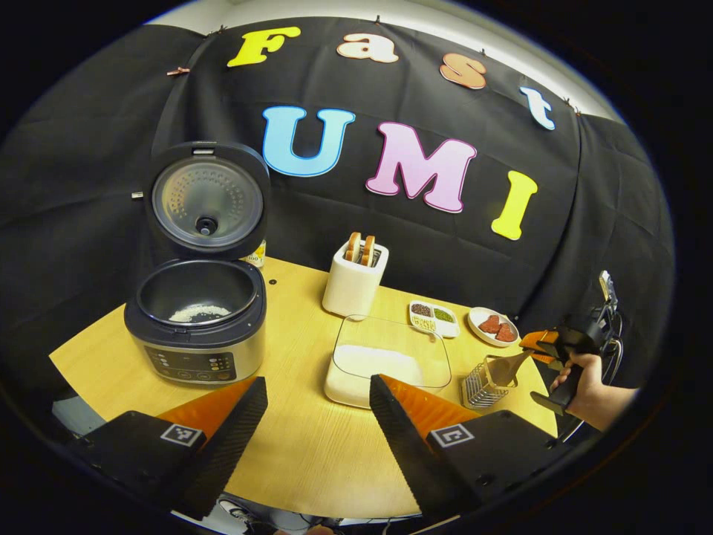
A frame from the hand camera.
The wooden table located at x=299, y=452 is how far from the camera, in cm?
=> Somewhere near 23.4 cm.
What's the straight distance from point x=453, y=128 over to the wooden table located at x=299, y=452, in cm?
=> approx 99.1 cm
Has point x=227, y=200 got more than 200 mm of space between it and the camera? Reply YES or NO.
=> YES
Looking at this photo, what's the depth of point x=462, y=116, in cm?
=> About 58.5 cm.
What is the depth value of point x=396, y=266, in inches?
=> Close to 32.1 in.
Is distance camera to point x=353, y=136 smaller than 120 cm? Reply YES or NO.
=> YES
